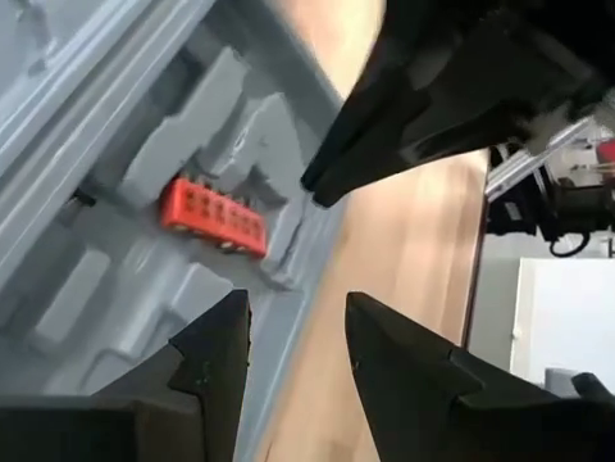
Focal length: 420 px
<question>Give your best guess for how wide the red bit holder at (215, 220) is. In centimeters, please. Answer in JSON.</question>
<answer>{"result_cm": 2.1}</answer>
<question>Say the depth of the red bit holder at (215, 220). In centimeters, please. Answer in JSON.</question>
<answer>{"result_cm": 16.7}</answer>
